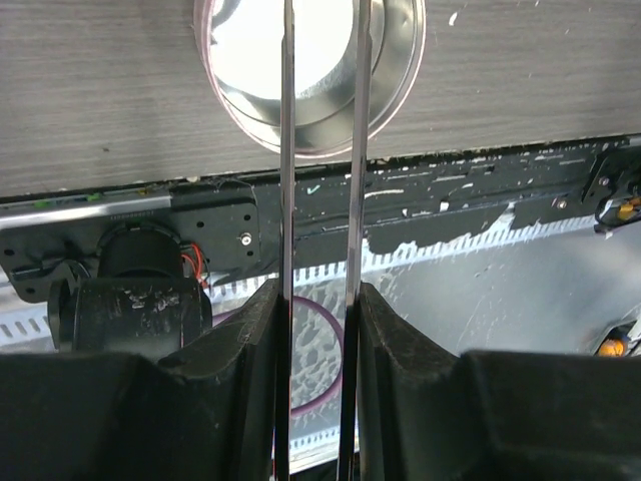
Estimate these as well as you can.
The spot at pixel 297,446 lies at roughly sixty-five centimetres from the camera.
Along the camera's viewing axis, the spot at pixel 61,223 is thirty centimetres out.
Of the spot at pixel 604,333 and the spot at pixel 441,131, the one with the larger depth is the spot at pixel 604,333.
The camera sees the spot at pixel 533,151 at a depth of forty-three centimetres.
Measured point to point, the spot at pixel 480,197 and the spot at pixel 61,223 are forty centimetres apart.
The estimated distance from the spot at pixel 297,446 to the spot at pixel 533,151 is fifty-six centimetres.
Measured from the camera, the farther of the spot at pixel 208,112 and the spot at pixel 480,197 is the spot at pixel 480,197.
